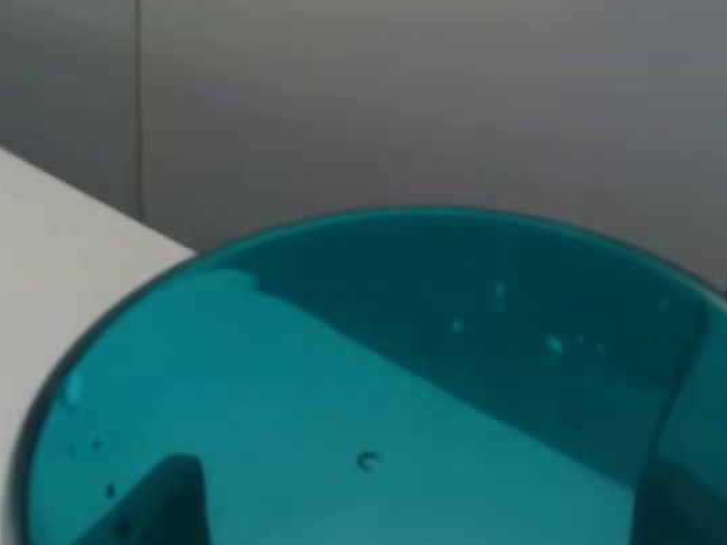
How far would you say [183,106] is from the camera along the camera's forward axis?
53.5cm

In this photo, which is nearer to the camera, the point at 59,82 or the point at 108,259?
the point at 108,259

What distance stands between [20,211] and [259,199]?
0.566 ft

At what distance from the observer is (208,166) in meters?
0.55

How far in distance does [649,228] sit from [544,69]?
97 mm

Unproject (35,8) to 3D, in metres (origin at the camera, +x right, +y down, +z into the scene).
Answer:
(-0.221, -0.178, 0.561)

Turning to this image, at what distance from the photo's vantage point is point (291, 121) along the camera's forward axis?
49.7cm

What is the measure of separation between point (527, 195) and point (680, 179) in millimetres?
80

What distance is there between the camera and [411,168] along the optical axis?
1.544 ft

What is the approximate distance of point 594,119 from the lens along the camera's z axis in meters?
0.41

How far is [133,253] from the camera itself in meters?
0.38

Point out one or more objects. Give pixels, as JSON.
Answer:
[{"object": "tumbler", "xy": [403, 404]}]

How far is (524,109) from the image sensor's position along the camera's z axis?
0.42m

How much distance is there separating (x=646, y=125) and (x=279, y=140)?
22.3 centimetres

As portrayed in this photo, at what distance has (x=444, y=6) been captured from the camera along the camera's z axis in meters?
0.42

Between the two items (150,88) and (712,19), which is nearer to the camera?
(712,19)

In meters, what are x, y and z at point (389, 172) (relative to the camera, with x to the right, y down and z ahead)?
(0.016, -0.059, 0.479)
